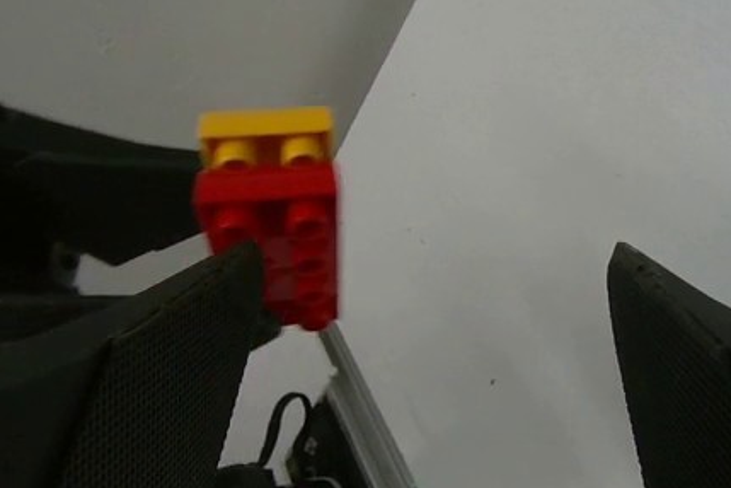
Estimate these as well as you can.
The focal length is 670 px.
In image terms, to be aligned with the gripper, the red lego at column 278, row 207 must travel to the right.
The gripper backs away from the yellow lego at column 278, row 135 by moving to the right.
